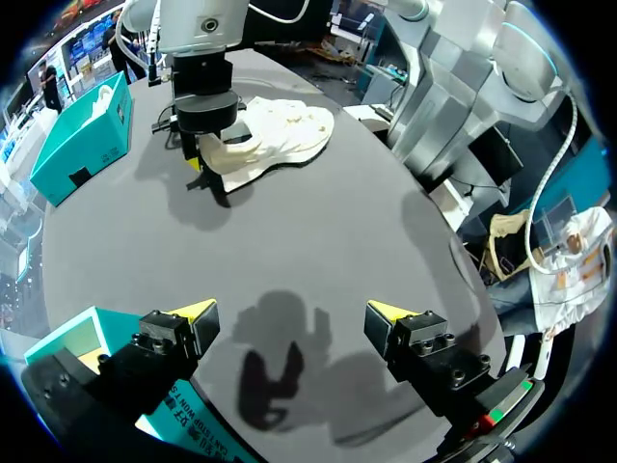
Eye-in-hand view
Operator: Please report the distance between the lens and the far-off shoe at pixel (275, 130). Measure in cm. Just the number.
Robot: 31
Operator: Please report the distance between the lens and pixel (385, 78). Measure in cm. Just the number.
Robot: 90
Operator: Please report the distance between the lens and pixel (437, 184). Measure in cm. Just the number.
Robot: 82
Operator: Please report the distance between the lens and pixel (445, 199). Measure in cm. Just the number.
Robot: 78
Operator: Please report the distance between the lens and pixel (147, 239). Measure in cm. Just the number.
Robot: 28
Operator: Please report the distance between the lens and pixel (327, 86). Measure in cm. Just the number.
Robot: 206
